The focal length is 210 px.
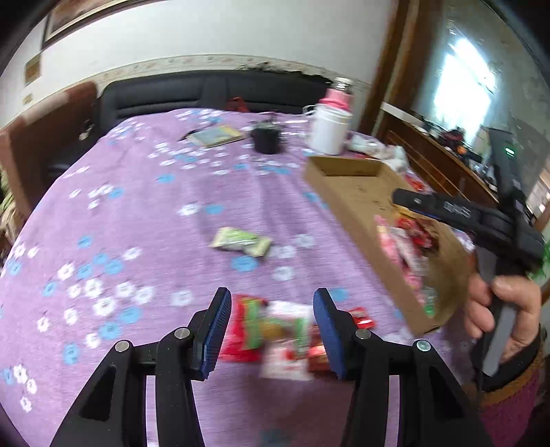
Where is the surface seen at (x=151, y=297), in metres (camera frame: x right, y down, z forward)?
(-0.114, 0.057, 0.171)

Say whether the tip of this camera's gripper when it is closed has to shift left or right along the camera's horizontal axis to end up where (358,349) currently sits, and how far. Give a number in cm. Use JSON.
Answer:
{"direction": "right", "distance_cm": 3.1}

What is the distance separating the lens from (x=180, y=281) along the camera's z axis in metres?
0.190

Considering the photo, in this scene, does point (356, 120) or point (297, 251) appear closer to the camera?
point (297, 251)

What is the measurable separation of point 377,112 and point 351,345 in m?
1.831

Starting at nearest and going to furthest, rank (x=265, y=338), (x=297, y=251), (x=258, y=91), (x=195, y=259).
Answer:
1. (x=265, y=338)
2. (x=195, y=259)
3. (x=297, y=251)
4. (x=258, y=91)

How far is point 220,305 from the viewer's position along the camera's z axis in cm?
9.6

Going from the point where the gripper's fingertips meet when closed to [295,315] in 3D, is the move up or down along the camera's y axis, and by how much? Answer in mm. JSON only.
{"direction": "down", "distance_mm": 37}

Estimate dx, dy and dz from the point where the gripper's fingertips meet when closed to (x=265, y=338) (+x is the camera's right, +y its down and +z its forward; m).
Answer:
(-0.005, 0.042, 0.017)

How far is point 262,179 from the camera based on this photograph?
32.1cm

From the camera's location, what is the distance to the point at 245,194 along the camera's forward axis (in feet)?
0.961

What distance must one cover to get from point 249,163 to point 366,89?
181.3 centimetres

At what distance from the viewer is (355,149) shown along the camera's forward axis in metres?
0.488

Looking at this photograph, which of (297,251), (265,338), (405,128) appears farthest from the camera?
(405,128)

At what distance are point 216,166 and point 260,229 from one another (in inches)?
6.33

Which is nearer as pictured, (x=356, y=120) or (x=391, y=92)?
(x=391, y=92)

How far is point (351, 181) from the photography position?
36.9 cm

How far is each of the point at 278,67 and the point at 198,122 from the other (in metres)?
1.255

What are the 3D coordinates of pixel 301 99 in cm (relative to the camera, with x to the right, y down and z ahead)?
(21.3, -98.9, 127.2)

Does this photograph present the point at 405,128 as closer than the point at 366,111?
Yes

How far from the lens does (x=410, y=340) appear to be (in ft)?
0.572

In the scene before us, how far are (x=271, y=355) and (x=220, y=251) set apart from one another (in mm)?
119

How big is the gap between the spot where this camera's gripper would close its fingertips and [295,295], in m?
0.078

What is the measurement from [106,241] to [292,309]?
22.8 centimetres

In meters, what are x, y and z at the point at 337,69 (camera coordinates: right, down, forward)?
(0.539, -1.375, 1.272)

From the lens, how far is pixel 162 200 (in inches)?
10.25

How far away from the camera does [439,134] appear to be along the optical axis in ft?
2.578
